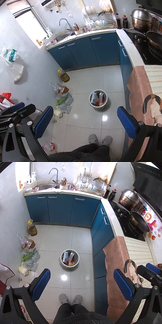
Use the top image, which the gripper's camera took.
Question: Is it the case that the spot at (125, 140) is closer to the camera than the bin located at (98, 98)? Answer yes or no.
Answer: Yes.

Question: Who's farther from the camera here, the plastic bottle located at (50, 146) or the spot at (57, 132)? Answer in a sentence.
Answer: That would be the spot at (57, 132).

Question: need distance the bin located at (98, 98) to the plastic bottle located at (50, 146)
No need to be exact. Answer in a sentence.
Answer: The distance is about 115 cm.

